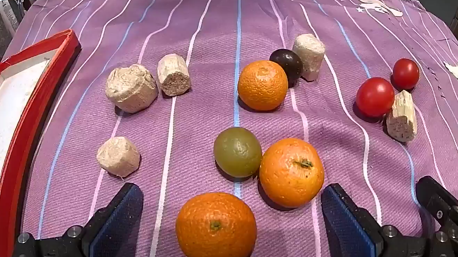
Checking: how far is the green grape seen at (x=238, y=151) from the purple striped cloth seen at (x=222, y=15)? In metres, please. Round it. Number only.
0.19

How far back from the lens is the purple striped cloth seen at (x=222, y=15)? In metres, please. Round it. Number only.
0.23

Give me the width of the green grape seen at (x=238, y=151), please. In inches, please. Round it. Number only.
1

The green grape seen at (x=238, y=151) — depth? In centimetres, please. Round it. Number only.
11

